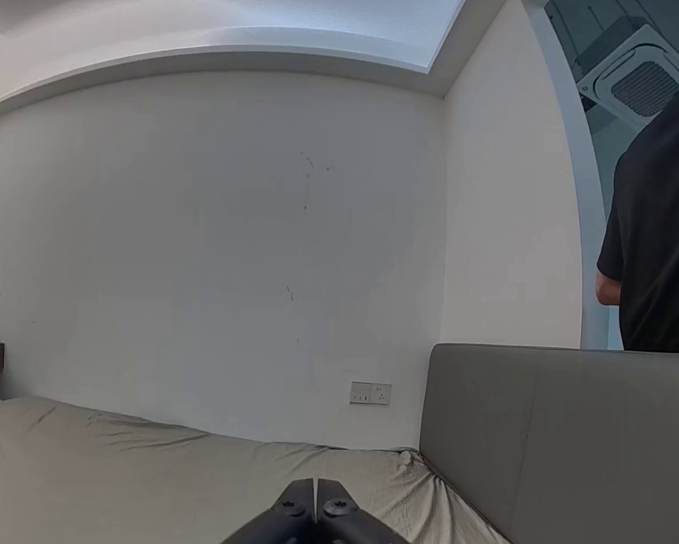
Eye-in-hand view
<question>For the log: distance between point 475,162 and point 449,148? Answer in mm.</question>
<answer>It comes to 342 millimetres.</answer>
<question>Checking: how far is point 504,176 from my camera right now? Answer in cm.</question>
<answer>I'd say 107.1 centimetres.</answer>
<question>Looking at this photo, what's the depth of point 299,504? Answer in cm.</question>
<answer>Roughly 7.9 centimetres.</answer>
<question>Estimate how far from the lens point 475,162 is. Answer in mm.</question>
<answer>Its depth is about 1303 millimetres.</answer>
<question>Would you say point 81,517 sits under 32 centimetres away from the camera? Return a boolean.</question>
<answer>False</answer>
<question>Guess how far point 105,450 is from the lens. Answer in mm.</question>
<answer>It's about 813 millimetres away.</answer>
